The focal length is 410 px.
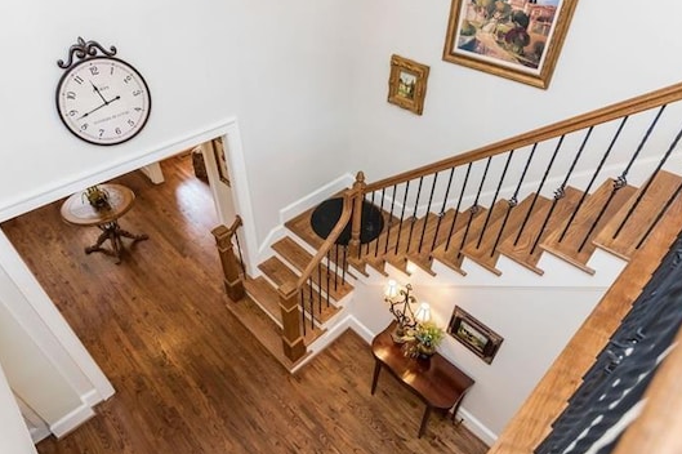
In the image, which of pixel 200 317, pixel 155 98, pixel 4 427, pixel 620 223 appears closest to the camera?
pixel 4 427

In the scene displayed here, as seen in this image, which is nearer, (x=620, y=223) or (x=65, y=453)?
(x=620, y=223)

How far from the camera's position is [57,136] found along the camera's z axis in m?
2.38

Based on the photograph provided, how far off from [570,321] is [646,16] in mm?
1915

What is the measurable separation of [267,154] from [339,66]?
116cm

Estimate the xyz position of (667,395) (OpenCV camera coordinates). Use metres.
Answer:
(0.27, 0.14, 0.34)

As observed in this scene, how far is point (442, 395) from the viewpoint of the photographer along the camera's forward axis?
10.7ft

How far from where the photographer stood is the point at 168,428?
136 inches

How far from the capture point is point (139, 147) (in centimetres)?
279

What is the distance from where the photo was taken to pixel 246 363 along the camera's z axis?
3972mm

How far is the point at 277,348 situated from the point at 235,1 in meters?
3.02

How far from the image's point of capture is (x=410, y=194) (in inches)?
178

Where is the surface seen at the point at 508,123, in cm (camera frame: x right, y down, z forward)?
(138, -85, 344)

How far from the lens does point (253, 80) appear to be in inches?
129

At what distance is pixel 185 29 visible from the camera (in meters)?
2.69

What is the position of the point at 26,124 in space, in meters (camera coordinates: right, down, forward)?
(-1.76, -0.57, 2.24)

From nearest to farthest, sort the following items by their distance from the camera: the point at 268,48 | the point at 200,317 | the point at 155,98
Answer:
the point at 155,98 → the point at 268,48 → the point at 200,317

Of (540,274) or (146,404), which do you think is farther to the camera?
(146,404)

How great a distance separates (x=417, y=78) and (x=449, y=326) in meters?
2.24

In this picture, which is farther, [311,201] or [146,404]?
[311,201]

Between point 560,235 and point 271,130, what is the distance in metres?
2.48

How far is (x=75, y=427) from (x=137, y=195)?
345 centimetres

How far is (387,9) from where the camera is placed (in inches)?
147
